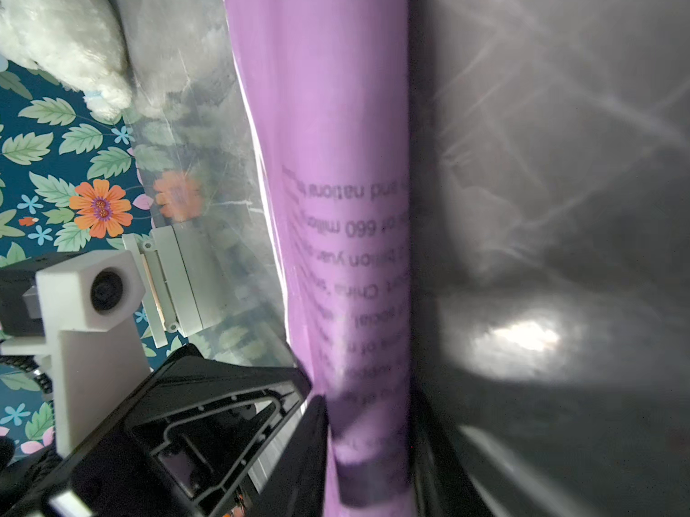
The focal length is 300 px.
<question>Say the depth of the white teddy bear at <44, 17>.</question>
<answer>28.3 cm</answer>
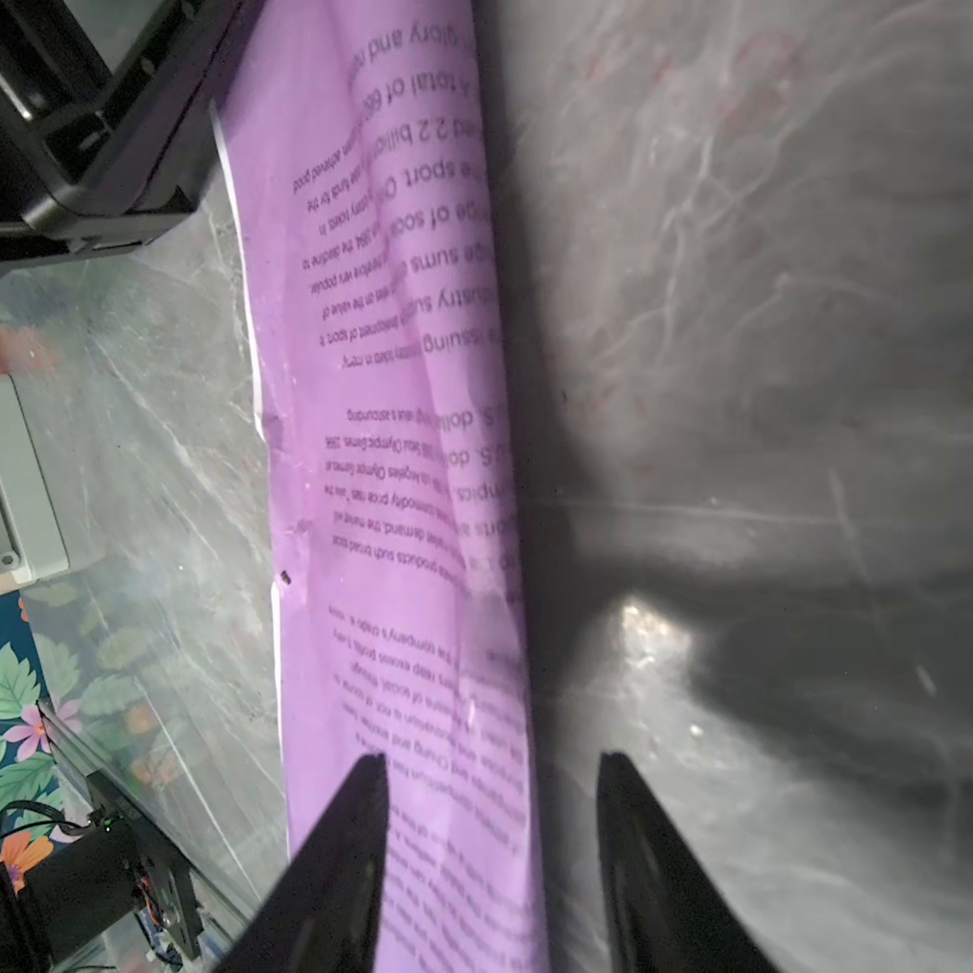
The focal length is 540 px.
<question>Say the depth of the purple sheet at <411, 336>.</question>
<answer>11.6 cm</answer>
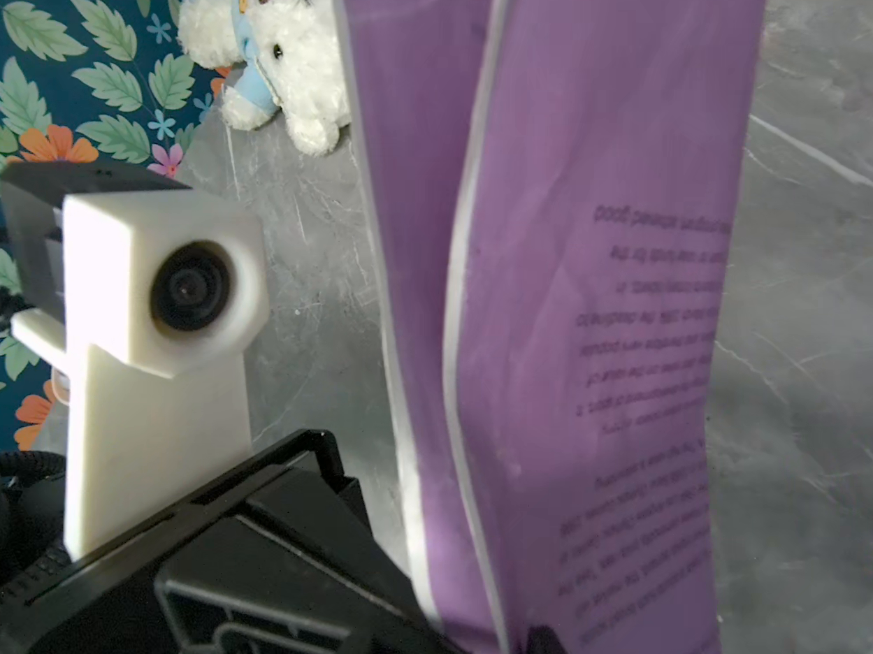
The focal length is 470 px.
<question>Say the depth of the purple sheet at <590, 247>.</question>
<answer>9.9 cm</answer>
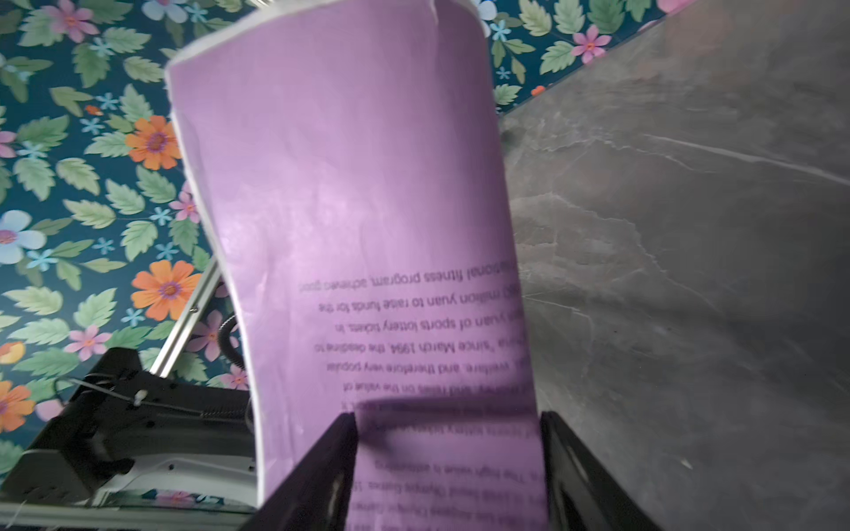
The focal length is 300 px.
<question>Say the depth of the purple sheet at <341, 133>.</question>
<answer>8.5 cm</answer>
